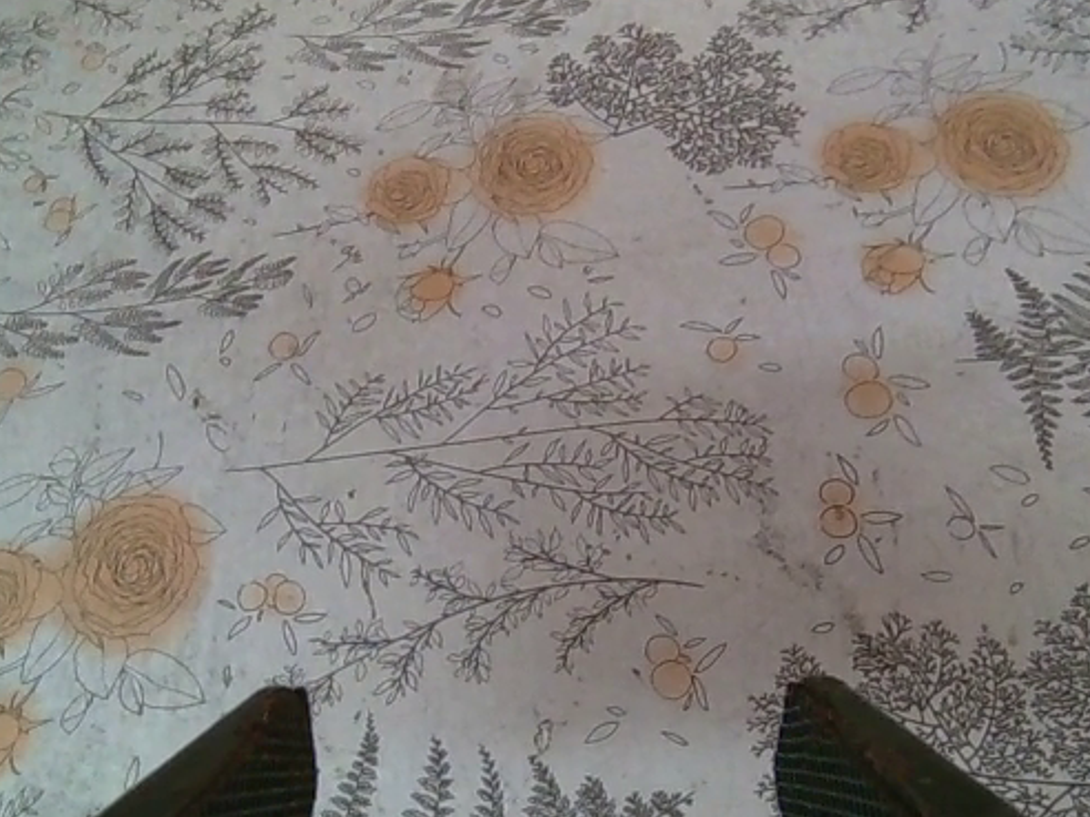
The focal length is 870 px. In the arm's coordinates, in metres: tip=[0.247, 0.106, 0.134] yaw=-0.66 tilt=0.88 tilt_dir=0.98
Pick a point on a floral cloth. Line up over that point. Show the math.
Floral cloth: at (537, 328)
Going straight down, the gripper lands at: (588, 769)
Error right in the picture ≈ -0.011 m
Error up in the picture ≈ 0.123 m
Picture right, in the arm's axes = (cos(yaw), sin(yaw)) = (cos(-0.66), sin(-0.66)) = (0.790, -0.613)
Picture up, in the arm's axes = (-sin(yaw), cos(yaw)) = (0.613, 0.790)
Move = error right × picture right + error up × picture up = -0.011 × (0.790, -0.613) + 0.123 × (0.613, 0.790) = (0.067, 0.104) m
Target = tip + move = (0.247, 0.106) + (0.067, 0.104) = (0.314, 0.210) m
Length of the move = √(0.067² + 0.104²) = 0.124 m
Already lined up (within 0.02 m)? 0.124 ≥ 0.02, so no
